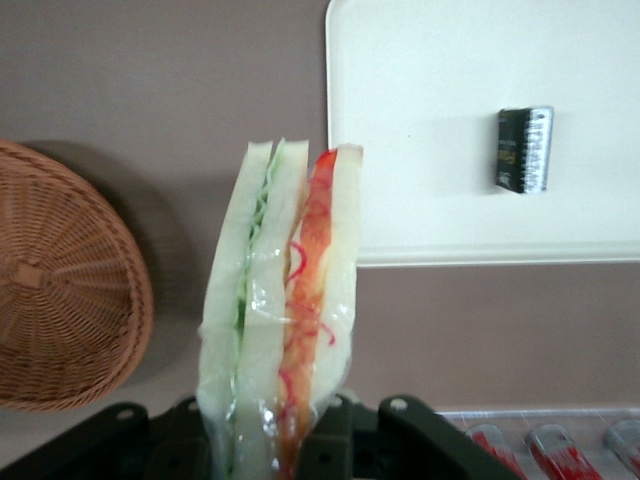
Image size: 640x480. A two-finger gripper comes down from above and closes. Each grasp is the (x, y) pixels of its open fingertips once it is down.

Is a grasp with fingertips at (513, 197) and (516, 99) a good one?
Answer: Yes

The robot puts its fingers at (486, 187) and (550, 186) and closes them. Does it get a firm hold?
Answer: Yes

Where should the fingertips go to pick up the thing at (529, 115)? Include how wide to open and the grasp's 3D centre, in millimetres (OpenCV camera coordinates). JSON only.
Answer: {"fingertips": [[482, 150], [559, 142]], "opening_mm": 70, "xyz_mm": [184, -92, 358]}

